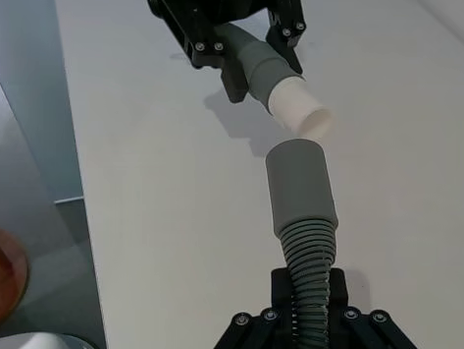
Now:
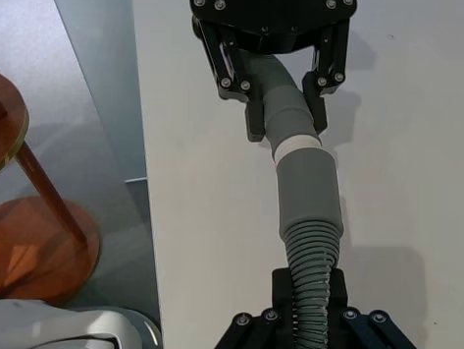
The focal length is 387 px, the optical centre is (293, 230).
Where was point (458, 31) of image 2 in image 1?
[371, 42]
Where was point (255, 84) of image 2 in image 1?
moved
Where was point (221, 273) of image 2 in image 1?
[161, 258]
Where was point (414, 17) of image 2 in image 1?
[332, 29]
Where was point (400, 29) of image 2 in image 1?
[320, 40]
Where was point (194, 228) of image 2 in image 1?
[132, 219]
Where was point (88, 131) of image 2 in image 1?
[11, 152]
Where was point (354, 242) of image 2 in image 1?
hidden
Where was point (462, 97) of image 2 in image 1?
[377, 97]
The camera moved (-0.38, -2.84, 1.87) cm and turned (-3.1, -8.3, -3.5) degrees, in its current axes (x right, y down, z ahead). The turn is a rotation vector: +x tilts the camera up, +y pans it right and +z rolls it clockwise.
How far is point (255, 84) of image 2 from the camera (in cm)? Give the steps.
In image 1: it moved, so can't triangulate
Depth ~ 19.4 cm
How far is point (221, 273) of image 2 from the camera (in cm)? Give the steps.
In image 1: (161, 258)
Lens distortion: small
With the camera's turn undone = (161, 258) rotated by (3.1, 8.3, 3.5) degrees = (220, 230)
Shift in y = 230 - 273 = -43 px
Pixels from centre = 230 - 230 = 0 px
Depth = (focal length * move down - pixels from centre * move ahead) / shift = (387 * (-2.84) - 0 * 1.87) / (-43) = (-1099.08 - 0) / (-43) = -1099.08 / (-43) = 25.6 cm
